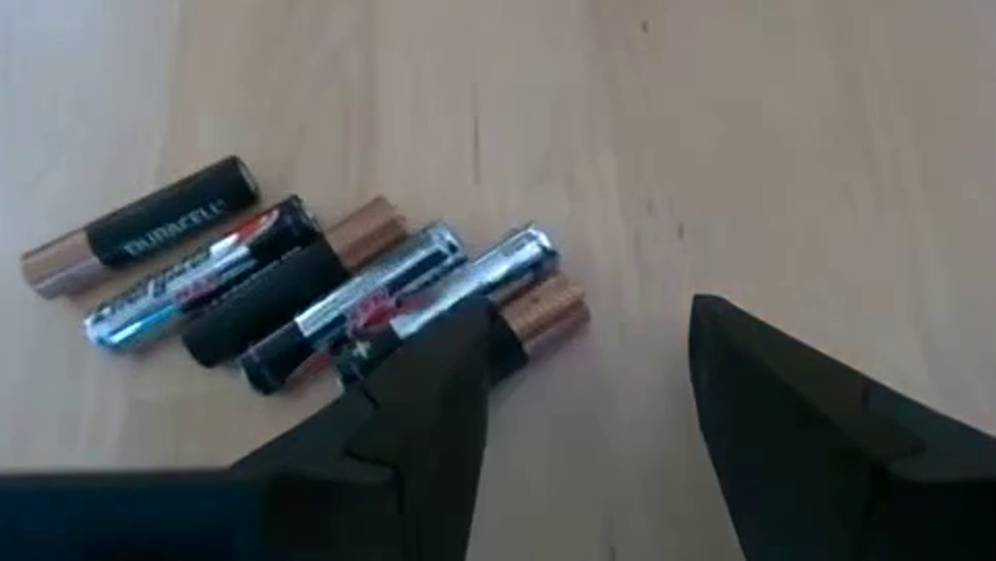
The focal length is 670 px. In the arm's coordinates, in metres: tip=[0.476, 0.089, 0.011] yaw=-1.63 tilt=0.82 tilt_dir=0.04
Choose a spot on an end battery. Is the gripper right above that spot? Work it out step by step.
End battery: pixel (487, 274)
Going straight down, the gripper lands at: (594, 360)
Offset right in the picture ≈ -0.018 m
Offset up in the picture ≈ 0.013 m
Picture right, in the arm's axes = (cos(yaw), sin(yaw)) = (cos(-1.63), sin(-1.63)) = (-0.059, -0.998)
Picture up, in the arm's axes = (-sin(yaw), cos(yaw)) = (0.998, -0.059)
Move = offset right × picture right + offset up × picture up = -0.018 × (-0.059, -0.998) + 0.013 × (0.998, -0.059) = (0.014, 0.017) m
New position = tip + move = (0.476, 0.089) + (0.014, 0.017) = (0.490, 0.106) m
Length of the move = √(0.014² + 0.017²) = 0.022 m
Lined up (within 0.02 m)? 0.022 ≥ 0.02, so no
